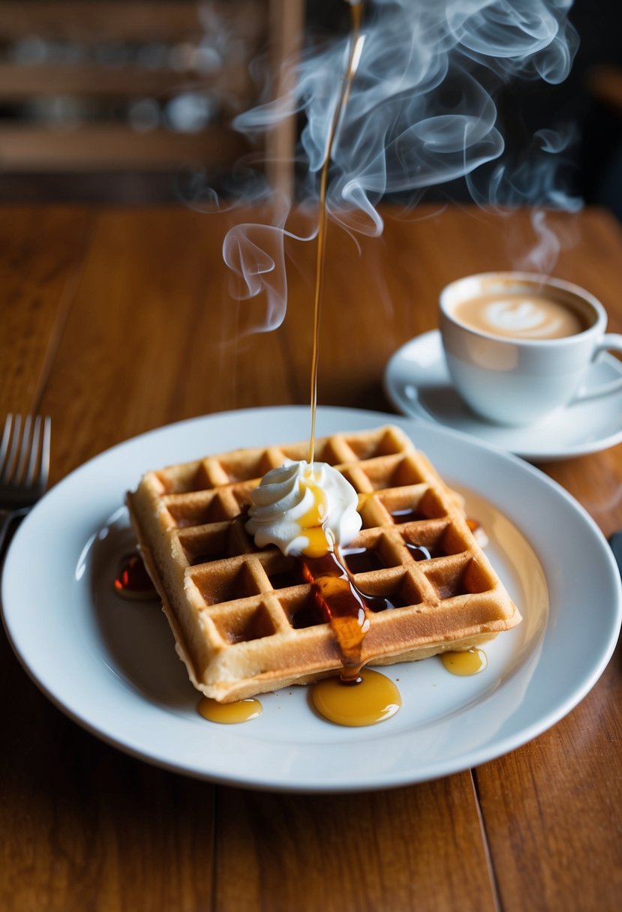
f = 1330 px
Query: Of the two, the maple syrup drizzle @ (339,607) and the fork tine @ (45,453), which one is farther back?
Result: fork tine
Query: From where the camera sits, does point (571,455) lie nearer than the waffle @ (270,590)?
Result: no
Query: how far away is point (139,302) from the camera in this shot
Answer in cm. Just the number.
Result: 81.0
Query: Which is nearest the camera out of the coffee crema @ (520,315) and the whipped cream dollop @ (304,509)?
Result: whipped cream dollop
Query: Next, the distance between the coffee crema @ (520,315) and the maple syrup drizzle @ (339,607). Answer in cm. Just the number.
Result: 25.4
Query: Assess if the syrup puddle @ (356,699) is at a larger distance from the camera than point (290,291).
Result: no
